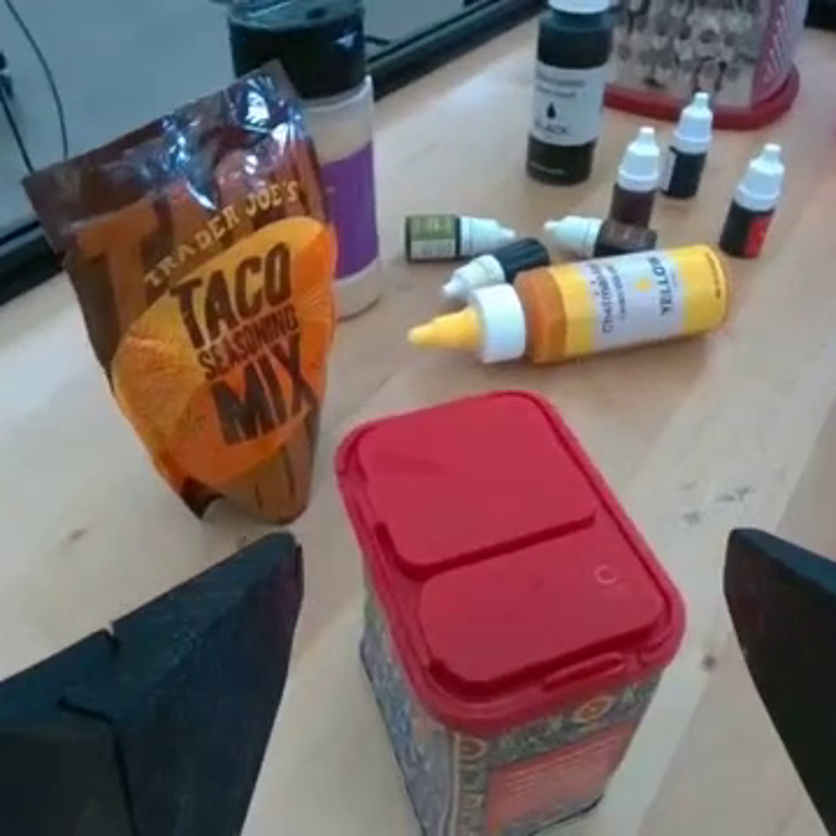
1. If the camera panned left, would the packet at 182,212's distance from the centre of the view grow?
no
2. Starting from the centre of the picture, which direction leads toward the packet at 182,212, left or right?
left
